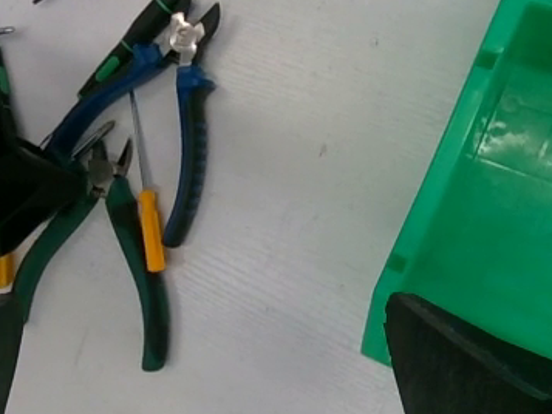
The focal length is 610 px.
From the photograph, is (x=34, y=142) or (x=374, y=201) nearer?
(x=374, y=201)

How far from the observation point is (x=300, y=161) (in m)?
0.352

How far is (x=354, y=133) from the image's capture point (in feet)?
1.123

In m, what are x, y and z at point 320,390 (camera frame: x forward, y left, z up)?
(0.346, -0.025, -0.103)

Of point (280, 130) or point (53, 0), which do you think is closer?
point (280, 130)

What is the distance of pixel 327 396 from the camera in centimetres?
34.6

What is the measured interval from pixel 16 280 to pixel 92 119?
0.409 ft

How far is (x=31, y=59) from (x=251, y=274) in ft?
0.714

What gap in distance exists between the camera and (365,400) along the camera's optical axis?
33.9cm

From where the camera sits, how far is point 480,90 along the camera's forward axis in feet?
0.818

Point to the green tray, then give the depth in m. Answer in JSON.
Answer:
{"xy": [449, 226], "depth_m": 0.323}

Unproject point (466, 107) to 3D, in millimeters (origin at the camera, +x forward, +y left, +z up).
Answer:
(251, -75, 40)

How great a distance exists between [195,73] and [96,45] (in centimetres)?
8.7

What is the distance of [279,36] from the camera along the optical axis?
35.6 cm

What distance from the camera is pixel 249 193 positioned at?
361mm

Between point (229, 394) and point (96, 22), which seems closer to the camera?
point (229, 394)

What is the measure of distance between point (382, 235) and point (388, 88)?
0.079 metres

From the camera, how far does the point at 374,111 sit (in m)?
0.339
